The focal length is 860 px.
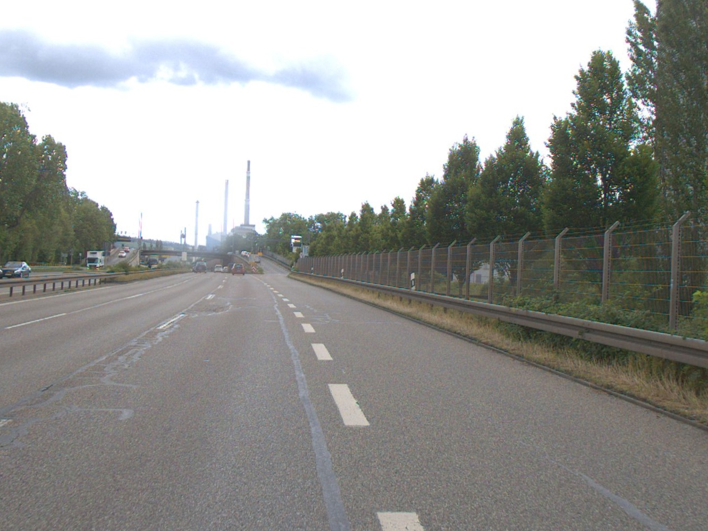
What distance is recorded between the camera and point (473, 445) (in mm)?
7422

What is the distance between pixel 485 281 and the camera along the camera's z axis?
23342 millimetres

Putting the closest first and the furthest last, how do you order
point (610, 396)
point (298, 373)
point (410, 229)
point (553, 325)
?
point (610, 396) → point (298, 373) → point (553, 325) → point (410, 229)

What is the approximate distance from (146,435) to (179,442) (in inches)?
15.6

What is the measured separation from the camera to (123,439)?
7438 mm

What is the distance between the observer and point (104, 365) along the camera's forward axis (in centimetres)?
1275

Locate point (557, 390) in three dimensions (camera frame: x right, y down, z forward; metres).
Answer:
(2.59, 1.52, 11.00)

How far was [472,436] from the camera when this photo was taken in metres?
7.82

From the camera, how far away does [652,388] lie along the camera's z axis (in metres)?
10.4

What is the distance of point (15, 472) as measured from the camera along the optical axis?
6.16m

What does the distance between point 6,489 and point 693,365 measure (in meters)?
7.86

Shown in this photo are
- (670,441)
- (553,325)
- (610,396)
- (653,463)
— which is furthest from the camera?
(553,325)

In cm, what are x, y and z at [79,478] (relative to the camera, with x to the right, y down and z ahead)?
(-193, 142, 601)

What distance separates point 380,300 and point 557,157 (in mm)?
13720

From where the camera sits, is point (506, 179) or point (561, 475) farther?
point (506, 179)

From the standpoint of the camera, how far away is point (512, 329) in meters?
17.1

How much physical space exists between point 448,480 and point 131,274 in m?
64.9

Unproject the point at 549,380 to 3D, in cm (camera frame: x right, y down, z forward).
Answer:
(273, 153, 1206)

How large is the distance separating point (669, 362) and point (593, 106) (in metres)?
12.7

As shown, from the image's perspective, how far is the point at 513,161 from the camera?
30290mm

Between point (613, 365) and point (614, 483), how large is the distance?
6.35 meters

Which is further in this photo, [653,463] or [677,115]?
[677,115]

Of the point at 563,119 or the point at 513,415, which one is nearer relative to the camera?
the point at 513,415
